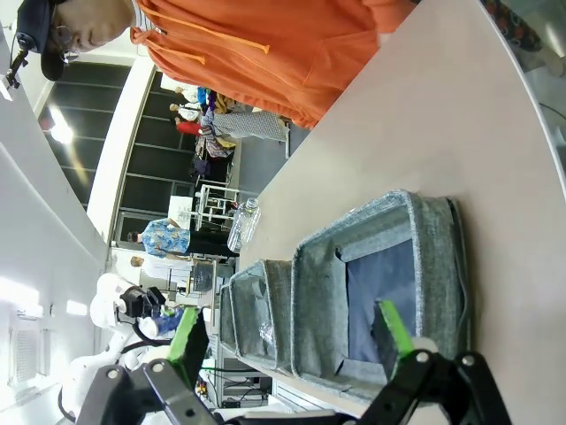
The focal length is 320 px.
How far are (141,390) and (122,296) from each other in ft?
2.707

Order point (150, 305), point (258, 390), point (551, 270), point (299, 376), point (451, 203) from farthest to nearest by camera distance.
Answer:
1. point (258, 390)
2. point (150, 305)
3. point (299, 376)
4. point (451, 203)
5. point (551, 270)

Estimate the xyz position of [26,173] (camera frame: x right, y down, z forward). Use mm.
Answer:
(-2292, -390, 2152)

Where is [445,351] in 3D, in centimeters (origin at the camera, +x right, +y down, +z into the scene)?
(15.0, 12.4, 24.8)

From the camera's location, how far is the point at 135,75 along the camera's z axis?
19.809 feet

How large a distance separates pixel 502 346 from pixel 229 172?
612.3 centimetres

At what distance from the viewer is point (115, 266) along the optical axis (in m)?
5.465

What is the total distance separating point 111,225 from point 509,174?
6.299 meters

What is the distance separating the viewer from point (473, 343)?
0.877ft

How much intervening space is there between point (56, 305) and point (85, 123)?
395.5 centimetres

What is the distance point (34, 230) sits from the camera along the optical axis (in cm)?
246.5

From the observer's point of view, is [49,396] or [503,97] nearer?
[503,97]

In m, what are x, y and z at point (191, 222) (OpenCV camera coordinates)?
(-1.587, 0.086, 5.361)

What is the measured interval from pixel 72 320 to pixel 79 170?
2.851 m

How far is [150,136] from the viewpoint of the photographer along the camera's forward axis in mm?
6257

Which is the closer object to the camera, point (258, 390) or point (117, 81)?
point (258, 390)

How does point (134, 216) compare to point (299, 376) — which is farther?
point (134, 216)

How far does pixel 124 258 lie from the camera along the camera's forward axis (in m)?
5.570

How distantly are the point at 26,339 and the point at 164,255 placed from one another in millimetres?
2354

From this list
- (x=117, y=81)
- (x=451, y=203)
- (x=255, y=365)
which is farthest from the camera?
(x=117, y=81)

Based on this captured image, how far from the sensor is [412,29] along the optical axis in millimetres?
403

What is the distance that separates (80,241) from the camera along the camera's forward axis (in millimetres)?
3896

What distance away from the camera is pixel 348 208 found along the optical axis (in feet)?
1.806
